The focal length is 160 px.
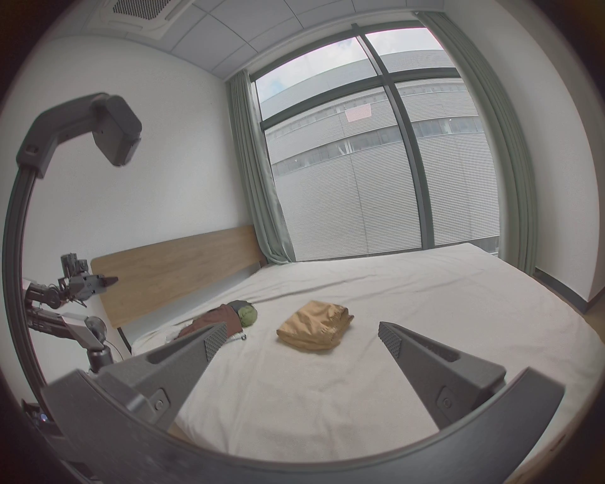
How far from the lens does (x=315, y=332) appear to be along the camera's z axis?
0.504m

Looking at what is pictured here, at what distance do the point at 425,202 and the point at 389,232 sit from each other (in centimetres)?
41.0

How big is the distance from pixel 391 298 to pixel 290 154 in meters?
1.593

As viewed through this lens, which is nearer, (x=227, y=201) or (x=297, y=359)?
(x=297, y=359)

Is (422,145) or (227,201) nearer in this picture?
(422,145)

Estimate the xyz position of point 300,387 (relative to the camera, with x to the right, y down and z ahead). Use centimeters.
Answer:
(-0.4, 38.5, 34.6)

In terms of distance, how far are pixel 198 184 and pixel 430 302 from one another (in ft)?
5.647

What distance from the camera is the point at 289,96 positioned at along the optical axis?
1474mm

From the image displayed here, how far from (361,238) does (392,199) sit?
45.6 cm

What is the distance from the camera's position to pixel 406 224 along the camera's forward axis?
1312mm

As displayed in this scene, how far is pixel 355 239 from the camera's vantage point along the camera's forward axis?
149.7 cm

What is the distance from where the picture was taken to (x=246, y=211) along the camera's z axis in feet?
5.511

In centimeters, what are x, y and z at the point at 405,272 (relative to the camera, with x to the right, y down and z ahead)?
(61.6, 17.5, 87.2)

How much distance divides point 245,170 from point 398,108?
157.7 centimetres

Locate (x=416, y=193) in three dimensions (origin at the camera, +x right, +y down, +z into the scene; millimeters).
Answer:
(989, -427, 1208)

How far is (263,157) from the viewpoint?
155.1cm

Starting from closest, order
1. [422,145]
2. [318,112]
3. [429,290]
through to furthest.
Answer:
[429,290], [422,145], [318,112]

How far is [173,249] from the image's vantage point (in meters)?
0.932

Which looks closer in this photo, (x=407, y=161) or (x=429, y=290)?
(x=429, y=290)

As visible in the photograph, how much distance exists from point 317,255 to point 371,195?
782 mm

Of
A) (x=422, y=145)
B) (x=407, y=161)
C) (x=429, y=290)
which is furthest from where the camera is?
(x=407, y=161)

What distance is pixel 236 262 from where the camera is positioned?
142.4 cm

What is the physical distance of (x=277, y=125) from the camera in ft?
5.221
